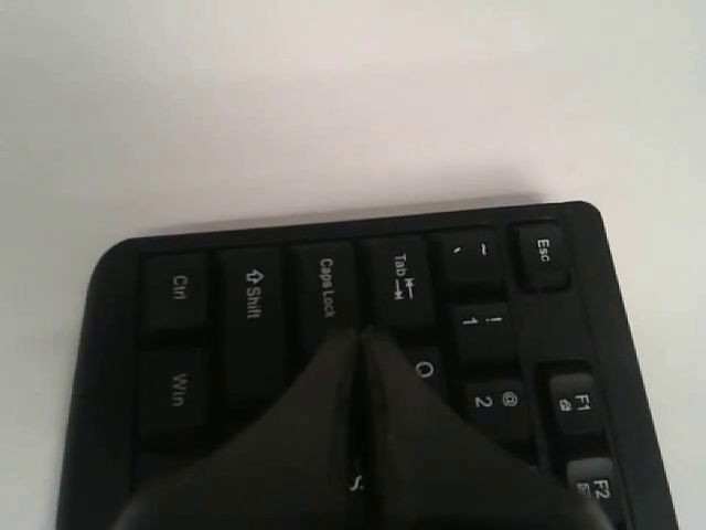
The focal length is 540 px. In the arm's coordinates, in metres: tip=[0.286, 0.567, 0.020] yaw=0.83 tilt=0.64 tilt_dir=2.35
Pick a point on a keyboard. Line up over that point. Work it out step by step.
Keyboard: at (499, 300)
Where the gripper would land: (351, 396)
Gap right in the picture ≈ 0.036 m
Gap up in the picture ≈ 0.025 m
Picture right, in the arm's axes = (cos(yaw), sin(yaw)) = (cos(0.83), sin(0.83)) = (0.675, 0.738)
Picture up, in the arm's axes = (-sin(yaw), cos(yaw)) = (-0.738, 0.675)
Move = gap right × picture right + gap up × picture up = 0.036 × (0.675, 0.738) + 0.025 × (-0.738, 0.675) = (0.006, 0.043) m
Target = tip + move = (0.286, 0.567) + (0.006, 0.043) = (0.292, 0.610) m
Length of the move = √(0.006² + 0.043²) = 0.043 m
Lined up already (within 0.02 m)? 0.043 ≥ 0.02, so no
